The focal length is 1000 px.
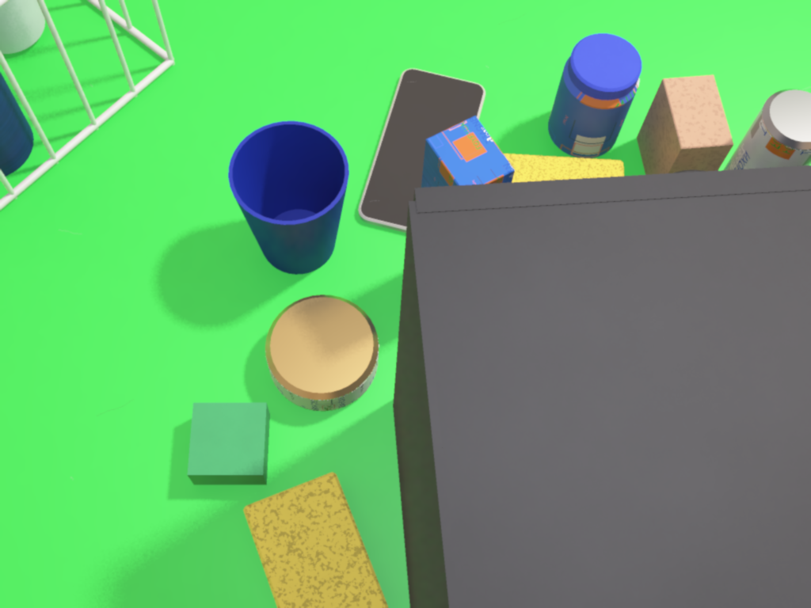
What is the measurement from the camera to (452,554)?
41.1 centimetres

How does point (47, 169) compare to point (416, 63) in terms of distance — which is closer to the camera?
point (47, 169)

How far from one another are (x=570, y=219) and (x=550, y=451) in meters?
0.12

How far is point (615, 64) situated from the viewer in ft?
2.56

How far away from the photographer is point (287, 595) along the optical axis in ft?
2.23

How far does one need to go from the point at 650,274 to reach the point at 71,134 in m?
0.57

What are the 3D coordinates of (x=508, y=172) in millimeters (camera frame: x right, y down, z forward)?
(65, -83, 632)

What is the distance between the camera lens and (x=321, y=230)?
735mm

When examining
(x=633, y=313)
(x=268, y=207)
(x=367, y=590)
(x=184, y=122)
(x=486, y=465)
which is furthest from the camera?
(x=184, y=122)

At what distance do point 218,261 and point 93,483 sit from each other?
0.20 metres

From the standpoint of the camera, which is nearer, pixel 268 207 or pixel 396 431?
pixel 396 431

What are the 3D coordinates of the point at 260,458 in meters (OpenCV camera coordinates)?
(-0.104, 0.111, 0.716)

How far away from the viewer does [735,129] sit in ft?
2.88

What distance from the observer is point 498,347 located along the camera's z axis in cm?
44.8

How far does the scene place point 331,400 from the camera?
2.420 feet

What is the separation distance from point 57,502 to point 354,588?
228 millimetres

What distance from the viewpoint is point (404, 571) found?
0.72 m
